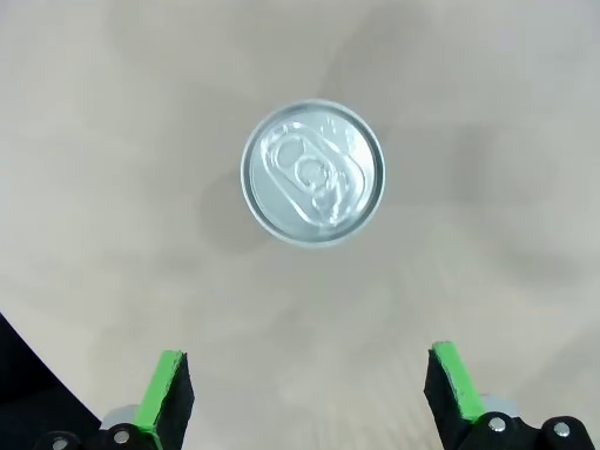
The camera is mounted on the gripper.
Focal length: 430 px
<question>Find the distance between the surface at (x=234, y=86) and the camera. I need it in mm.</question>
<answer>273</answer>
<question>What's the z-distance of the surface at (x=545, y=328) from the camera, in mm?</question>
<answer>281</answer>
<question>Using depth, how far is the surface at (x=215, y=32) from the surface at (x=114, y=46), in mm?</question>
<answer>78</answer>
